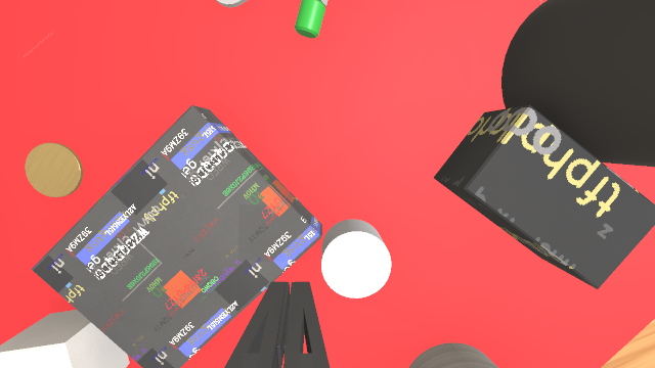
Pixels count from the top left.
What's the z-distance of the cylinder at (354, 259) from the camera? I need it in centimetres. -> Approx. 14 cm.
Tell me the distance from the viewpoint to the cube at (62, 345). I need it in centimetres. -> Approx. 13 cm.
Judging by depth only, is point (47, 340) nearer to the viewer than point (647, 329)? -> Yes.
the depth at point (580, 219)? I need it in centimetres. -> Approx. 12 cm.
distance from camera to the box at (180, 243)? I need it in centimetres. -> Approx. 14 cm.
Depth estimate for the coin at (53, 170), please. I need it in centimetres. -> Approx. 15 cm.
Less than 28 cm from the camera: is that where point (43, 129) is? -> Yes.
